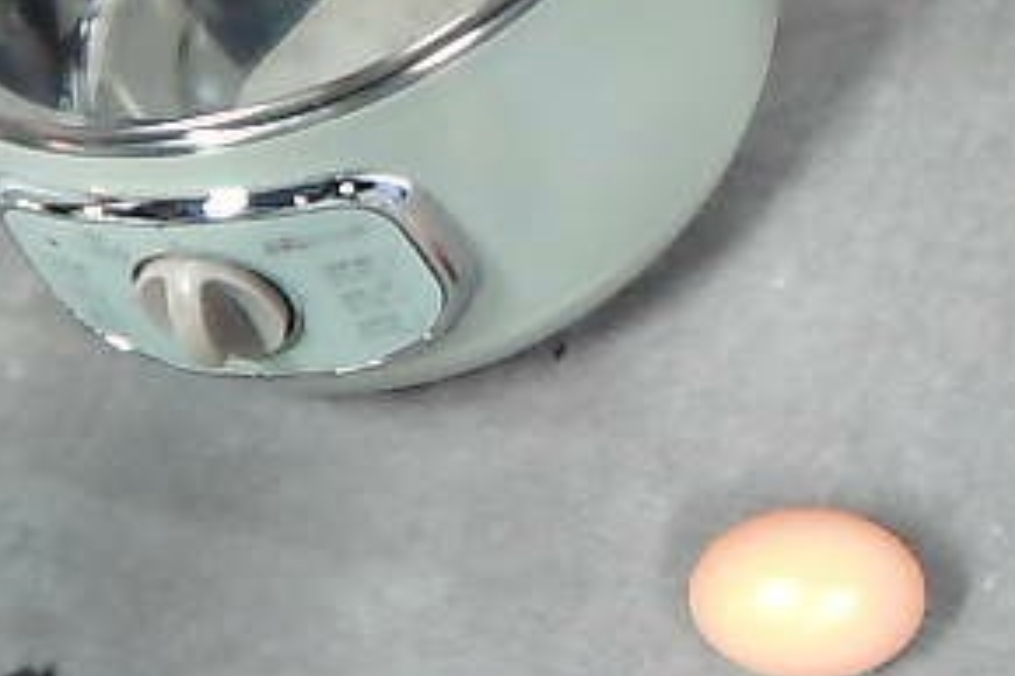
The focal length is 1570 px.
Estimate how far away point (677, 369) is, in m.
0.46
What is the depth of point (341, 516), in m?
0.46
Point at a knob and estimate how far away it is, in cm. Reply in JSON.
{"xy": [215, 306], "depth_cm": 38.6}
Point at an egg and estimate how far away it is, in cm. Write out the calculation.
Pixel: (806, 593)
Edge pixels: (691, 595), (925, 595)
Size in the image = 925 − 691 = 234 px
Physical size ≈ 5.8 cm
Distance from the camera = focal length × physical size ÷ size in the image = 1570 × 5.8 ÷ 234 = 38.9 cm
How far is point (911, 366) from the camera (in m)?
0.44
